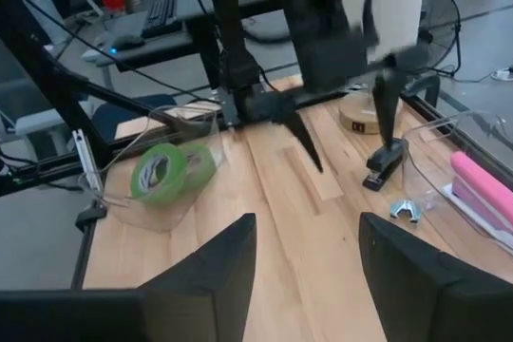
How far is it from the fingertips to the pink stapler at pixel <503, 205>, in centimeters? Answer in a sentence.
Distance is 42.5 centimetres.
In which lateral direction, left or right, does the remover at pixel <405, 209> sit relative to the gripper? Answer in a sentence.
Pretty sure it's right.
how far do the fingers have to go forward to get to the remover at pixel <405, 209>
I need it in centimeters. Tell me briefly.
Approx. 35.0 centimetres.
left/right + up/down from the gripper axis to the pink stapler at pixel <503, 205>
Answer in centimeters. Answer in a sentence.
Go 29.1 centimetres right and 13.2 centimetres down.
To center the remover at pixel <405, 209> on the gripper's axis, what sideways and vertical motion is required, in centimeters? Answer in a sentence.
Shift 18.9 centimetres right and 17.5 centimetres down.
